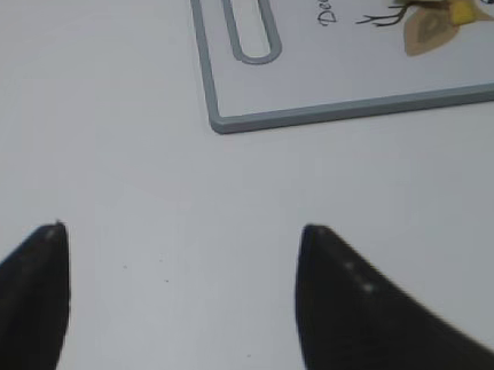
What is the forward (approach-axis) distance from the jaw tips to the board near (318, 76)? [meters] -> 0.315
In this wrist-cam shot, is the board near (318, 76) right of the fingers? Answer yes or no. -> yes
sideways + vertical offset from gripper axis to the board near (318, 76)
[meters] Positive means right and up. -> [0.108, -0.050]
